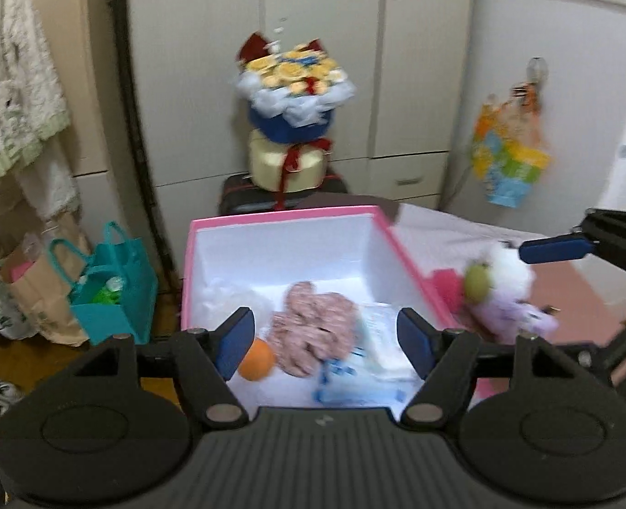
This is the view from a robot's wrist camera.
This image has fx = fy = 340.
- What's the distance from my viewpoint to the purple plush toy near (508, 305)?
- 354 mm
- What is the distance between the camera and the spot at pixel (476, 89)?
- 989 mm
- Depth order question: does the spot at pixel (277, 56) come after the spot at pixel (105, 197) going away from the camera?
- No
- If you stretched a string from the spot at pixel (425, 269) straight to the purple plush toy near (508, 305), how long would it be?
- 133 mm
